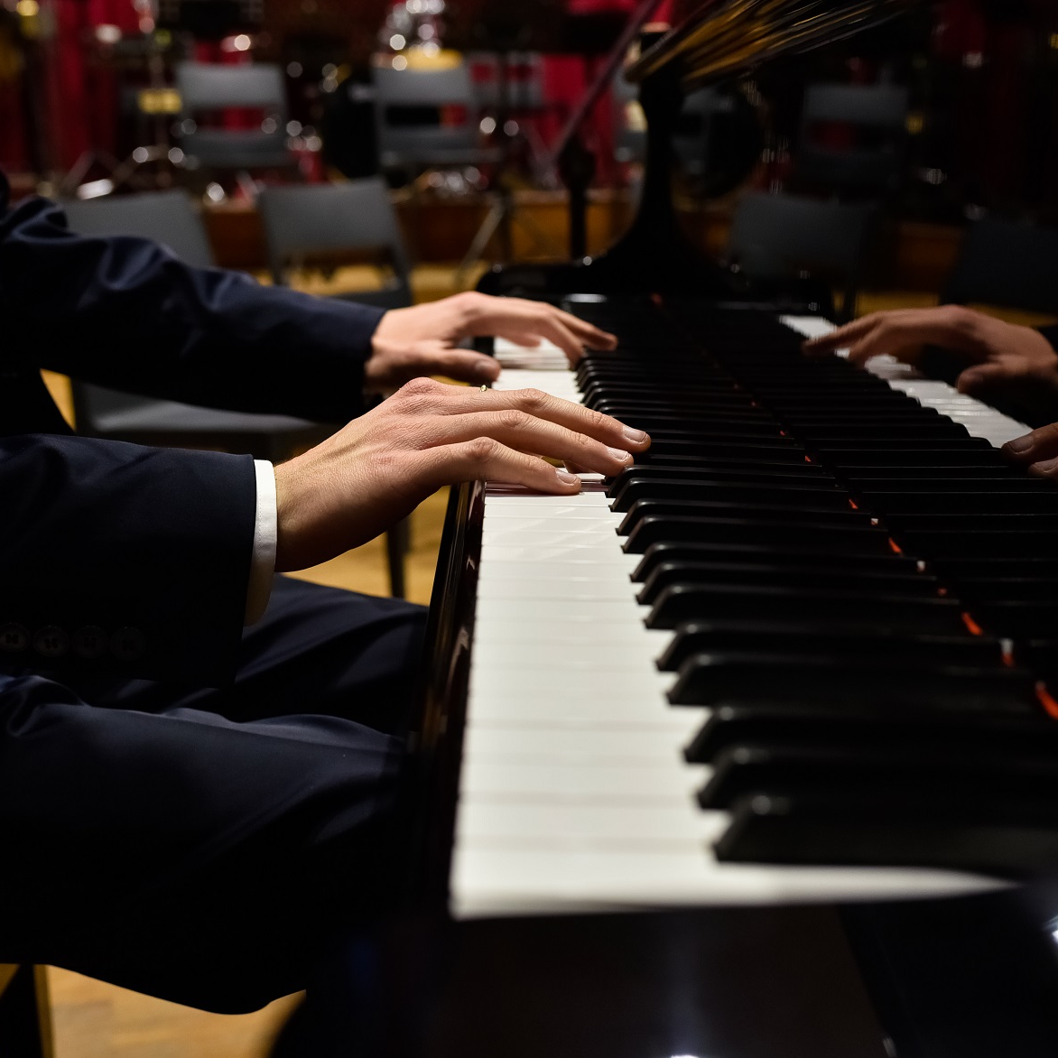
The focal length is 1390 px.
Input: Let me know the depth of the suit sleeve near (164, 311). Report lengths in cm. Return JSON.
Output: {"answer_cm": 84.0}
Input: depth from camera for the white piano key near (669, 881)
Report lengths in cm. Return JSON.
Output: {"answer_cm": 34.8}
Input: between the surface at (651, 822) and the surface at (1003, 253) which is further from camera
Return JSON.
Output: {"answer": "surface at (1003, 253)"}
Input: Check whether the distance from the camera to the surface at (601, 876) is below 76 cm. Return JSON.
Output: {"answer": true}
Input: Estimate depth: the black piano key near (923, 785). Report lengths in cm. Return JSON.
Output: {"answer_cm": 36.8}
